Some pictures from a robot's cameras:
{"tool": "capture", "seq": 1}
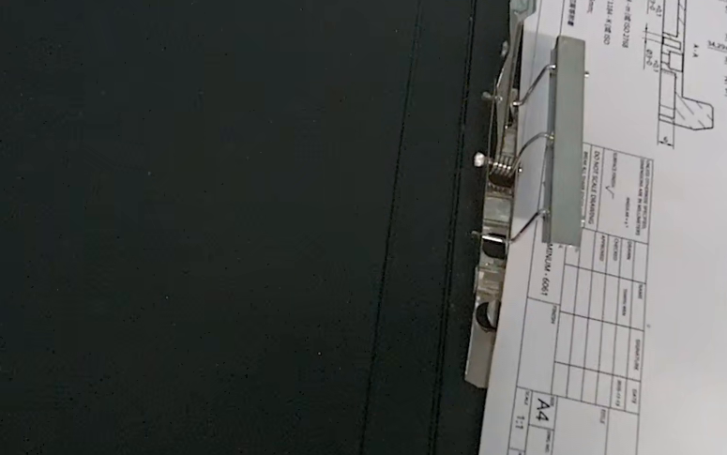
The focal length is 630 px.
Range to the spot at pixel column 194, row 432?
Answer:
~17.2 centimetres
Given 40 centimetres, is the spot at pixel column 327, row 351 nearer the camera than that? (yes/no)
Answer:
yes
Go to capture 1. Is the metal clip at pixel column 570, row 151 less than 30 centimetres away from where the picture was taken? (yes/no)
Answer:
yes
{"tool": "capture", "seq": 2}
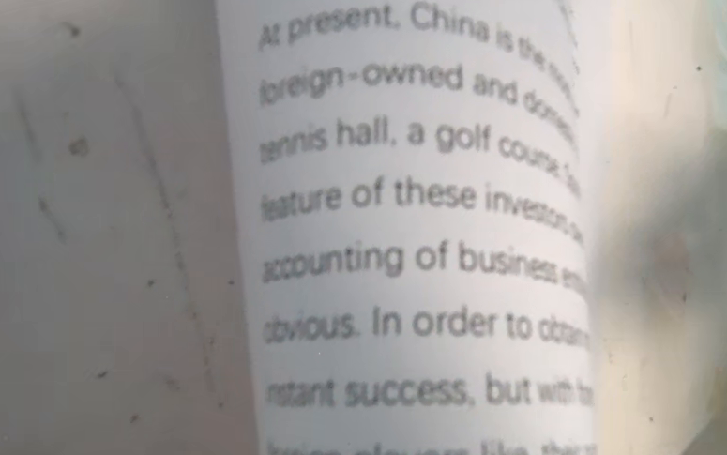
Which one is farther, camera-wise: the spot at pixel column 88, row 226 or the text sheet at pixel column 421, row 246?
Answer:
the spot at pixel column 88, row 226
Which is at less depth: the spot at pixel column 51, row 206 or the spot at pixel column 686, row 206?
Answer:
the spot at pixel column 51, row 206
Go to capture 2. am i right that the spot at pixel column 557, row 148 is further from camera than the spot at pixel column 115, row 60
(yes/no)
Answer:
no
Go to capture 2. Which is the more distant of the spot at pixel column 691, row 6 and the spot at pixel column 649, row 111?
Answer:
the spot at pixel column 691, row 6
